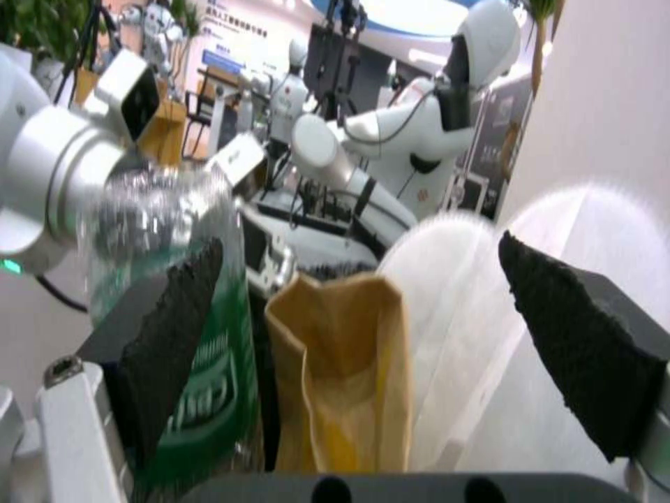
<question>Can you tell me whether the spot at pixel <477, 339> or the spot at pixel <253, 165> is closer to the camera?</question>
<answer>The spot at pixel <477, 339>, by the look of it.</answer>
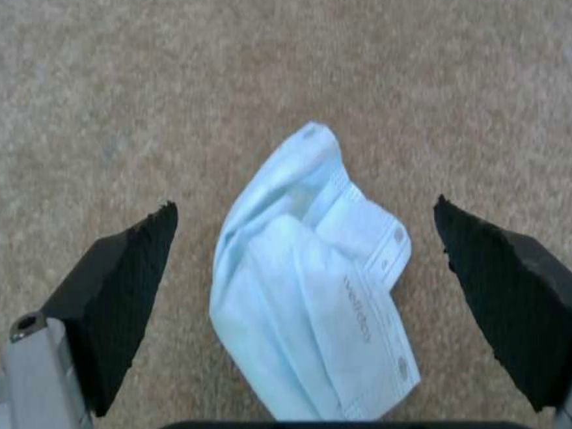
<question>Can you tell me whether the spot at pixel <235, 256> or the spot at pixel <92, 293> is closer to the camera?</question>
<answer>The spot at pixel <92, 293>, by the look of it.</answer>
